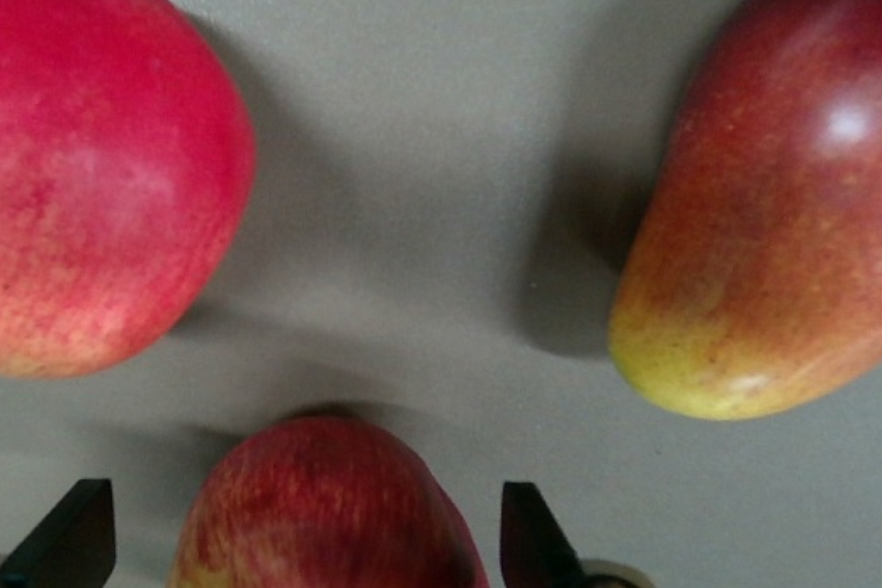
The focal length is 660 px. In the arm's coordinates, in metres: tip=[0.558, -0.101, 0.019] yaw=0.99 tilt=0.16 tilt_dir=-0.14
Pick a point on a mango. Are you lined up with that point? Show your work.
Mango: at (768, 194)
Going straight down, the gripper lands at: (307, 518)
Offset right in the picture ~ 0.092 m
Offset up in the picture ~ 0.082 m
Picture right, in the arm's axes = (cos(yaw), sin(yaw)) = (cos(0.99), sin(0.99)) = (0.549, 0.836)
Picture up, in the arm's axes = (-sin(yaw), cos(yaw)) = (-0.836, 0.549)
Move = offset right * picture right + offset up * picture up = 0.092 * (0.549, 0.836) + 0.082 * (-0.836, 0.549) = (-0.018, 0.122) m
Goal = tip + move = (0.558, -0.101) + (-0.018, 0.122) = (0.540, 0.021) m
Distance to move = sqrt((-0.018)**2 + 0.122**2) = 0.123 m
Lined up (within 0.02 m)? 0.123 >= 0.02, so no
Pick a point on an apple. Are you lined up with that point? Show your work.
Apple: at (328, 551)
Going straight down, the gripper lands at: (307, 518)
Offset right in the picture ~ 0.005 m
Offset up in the picture ~ 0.016 m, after correcting for the viewing angle (in raw pixels, the point is below the landing spot)
Picture right, in the arm's axes = (cos(yaw), sin(yaw)) = (cos(0.99), sin(0.99)) = (0.549, 0.836)
Picture up, in the arm's axes = (-sin(yaw), cos(yaw)) = (-0.836, 0.549)
Move = offset right * picture right + offset up * picture up = 0.005 * (0.549, 0.836) + 0.016 * (-0.836, 0.549) = (-0.011, 0.013) m
Goal = tip + move = (0.558, -0.101) + (-0.011, 0.013) = (0.547, -0.088) m
Distance to move = sqrt((-0.011)**2 + 0.013**2) = 0.017 m
Lined up (within 0.02 m)? 0.017 < 0.02, so yes
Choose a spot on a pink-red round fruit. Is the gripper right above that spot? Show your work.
Pink-red round fruit: at (22, 160)
Going straight down, the gripper lands at: (307, 518)
Offset right in the picture ~ -0.037 m
Offset up in the picture ~ 0.093 m
Picture right, in the arm's axes = (cos(yaw), sin(yaw)) = (cos(0.99), sin(0.99)) = (0.549, 0.836)
Picture up, in the arm's axes = (-sin(yaw), cos(yaw)) = (-0.836, 0.549)
Move = offset right * picture right + offset up * picture up = -0.037 * (0.549, 0.836) + 0.093 * (-0.836, 0.549) = (-0.098, 0.020) m
Goal = tip + move = (0.558, -0.101) + (-0.098, 0.020) = (0.460, -0.081) m
Distance to move = sqrt((-0.098)**2 + 0.020**2) = 0.100 m
Lined up (within 0.02 m)? 0.100 >= 0.02, so no
